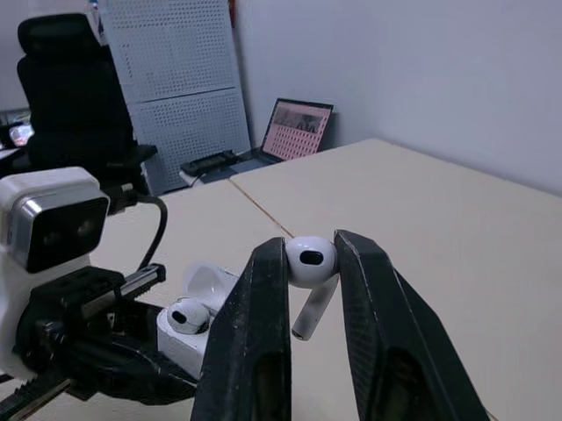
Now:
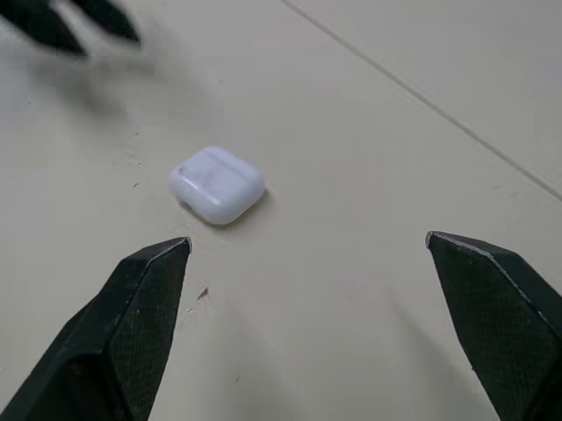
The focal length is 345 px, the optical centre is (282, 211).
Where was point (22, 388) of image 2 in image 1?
on the gripper
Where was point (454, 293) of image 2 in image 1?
on the gripper
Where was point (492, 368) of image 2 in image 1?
on the gripper
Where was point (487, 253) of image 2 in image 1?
on the gripper
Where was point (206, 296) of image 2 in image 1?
out of view
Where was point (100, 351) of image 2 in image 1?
on the gripper
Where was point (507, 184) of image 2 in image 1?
out of view
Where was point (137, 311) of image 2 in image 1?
on the gripper
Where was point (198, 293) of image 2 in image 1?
out of view
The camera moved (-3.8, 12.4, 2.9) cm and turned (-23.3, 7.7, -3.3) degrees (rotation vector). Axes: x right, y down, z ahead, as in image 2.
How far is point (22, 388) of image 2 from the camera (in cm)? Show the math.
Same point in image 1: it moves with the camera, so can't triangulate
Depth by eye ≈ 5.5 cm
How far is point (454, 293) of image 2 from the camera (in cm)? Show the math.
Same point in image 1: it moves with the camera, so can't triangulate
Depth by eye ≈ 8.8 cm
